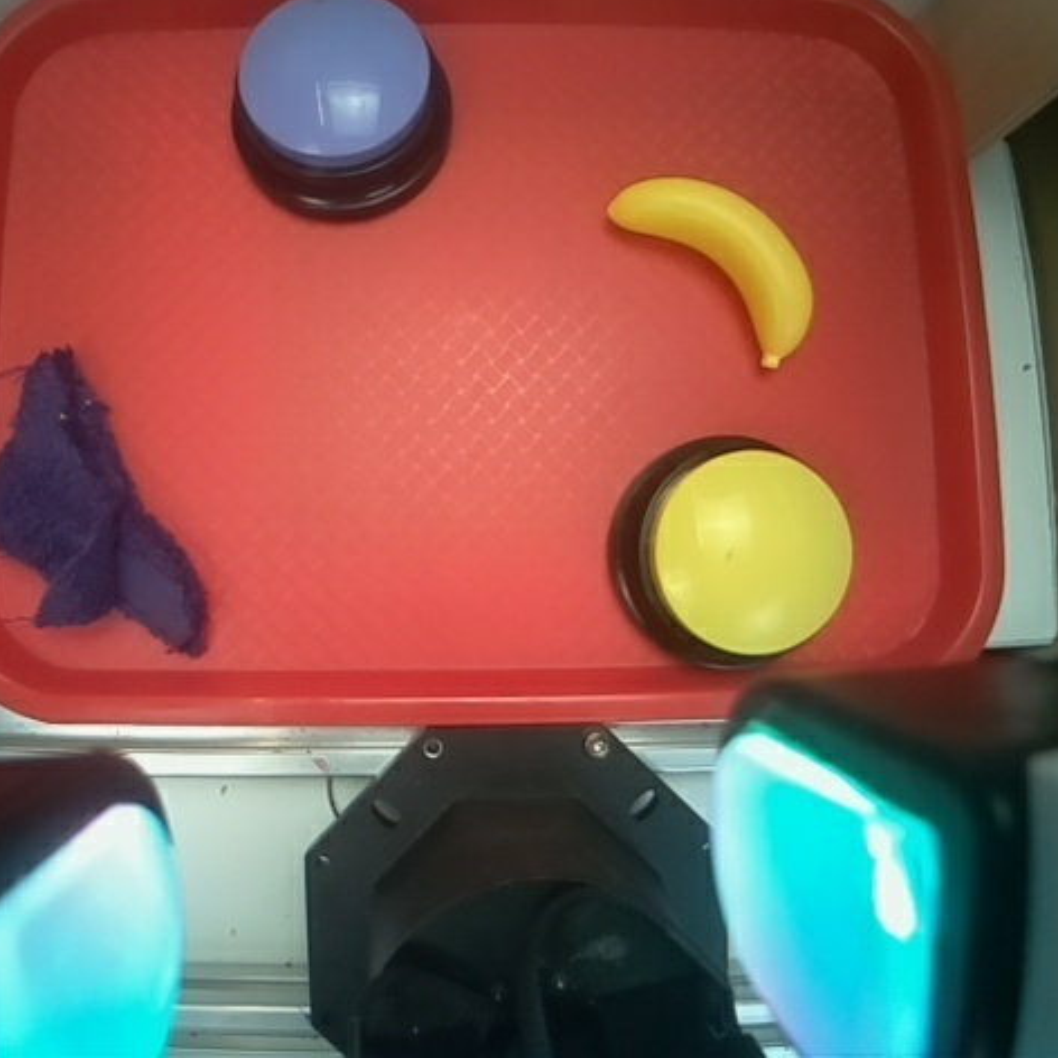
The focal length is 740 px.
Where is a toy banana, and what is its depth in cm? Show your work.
Position in the image: (727, 249)
Edge pixels: (651, 180), (805, 330)
Size in the image = √((805 - 651)² + (330 - 180)²) = 215 px
Actual size ≈ 8.0 cm
Depth = focal length × actual size / size in the image = 740 × 8.0 / 215 = 27.5 cm
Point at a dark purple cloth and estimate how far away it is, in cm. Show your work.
Position in the image: (84, 514)
Edge pixels: (16, 561), (138, 494)
Size in the image = √((138 - 16)² + (561 - 494)²) = 139 px
Actual size ≈ 5.1 cm
Depth = focal length × actual size / size in the image = 740 × 5.1 / 139 = 27.2 cm
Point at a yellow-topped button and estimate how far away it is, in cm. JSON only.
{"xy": [736, 552], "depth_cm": 24.7}
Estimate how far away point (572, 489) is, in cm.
28.5
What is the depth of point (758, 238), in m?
0.267
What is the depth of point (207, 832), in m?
0.280
